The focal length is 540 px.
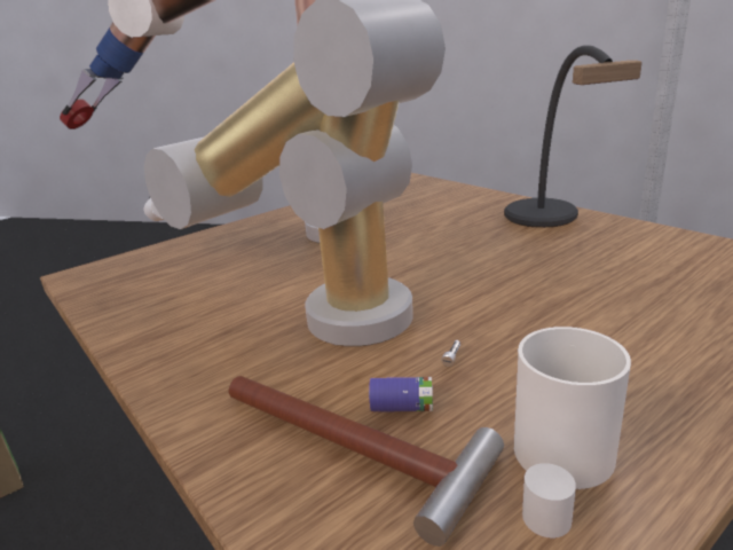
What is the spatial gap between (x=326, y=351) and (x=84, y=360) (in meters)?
1.879

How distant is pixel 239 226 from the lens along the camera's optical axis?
3.645 feet

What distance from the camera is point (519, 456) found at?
1.530 feet

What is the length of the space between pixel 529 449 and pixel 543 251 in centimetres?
49.0

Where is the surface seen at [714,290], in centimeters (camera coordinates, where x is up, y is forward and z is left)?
(-2.0, 71.7, -45.8)

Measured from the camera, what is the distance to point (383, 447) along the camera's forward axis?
0.465 m

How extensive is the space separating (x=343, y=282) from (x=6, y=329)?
7.996 feet

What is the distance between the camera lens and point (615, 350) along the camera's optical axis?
1.452ft

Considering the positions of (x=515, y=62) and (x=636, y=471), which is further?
(x=515, y=62)

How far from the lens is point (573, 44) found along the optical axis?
101.98 inches

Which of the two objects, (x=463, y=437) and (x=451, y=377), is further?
(x=451, y=377)

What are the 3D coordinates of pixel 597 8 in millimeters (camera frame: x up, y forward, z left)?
(1224, 2503, -1061)

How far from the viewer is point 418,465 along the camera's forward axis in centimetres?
44.6

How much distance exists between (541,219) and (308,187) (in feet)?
1.711

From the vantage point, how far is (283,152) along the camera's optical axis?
61.0 centimetres

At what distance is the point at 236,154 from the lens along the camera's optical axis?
64.0cm

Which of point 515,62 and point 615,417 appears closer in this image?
point 615,417
